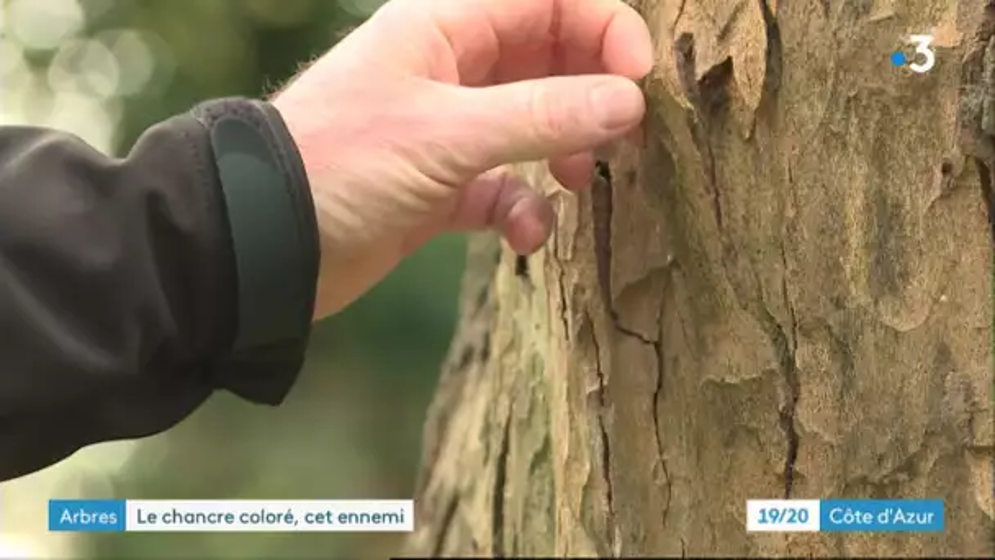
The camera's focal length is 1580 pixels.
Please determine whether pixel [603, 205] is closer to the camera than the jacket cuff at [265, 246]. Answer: No
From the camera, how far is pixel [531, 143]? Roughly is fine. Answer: About 0.58 m from the camera.
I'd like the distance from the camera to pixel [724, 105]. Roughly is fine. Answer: The depth is 0.60 m.
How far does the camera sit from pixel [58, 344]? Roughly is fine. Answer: Approximately 0.55 m.
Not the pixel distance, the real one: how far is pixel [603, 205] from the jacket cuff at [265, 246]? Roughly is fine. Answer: My estimate is 0.15 m.
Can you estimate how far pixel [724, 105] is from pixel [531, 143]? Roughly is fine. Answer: approx 0.08 m
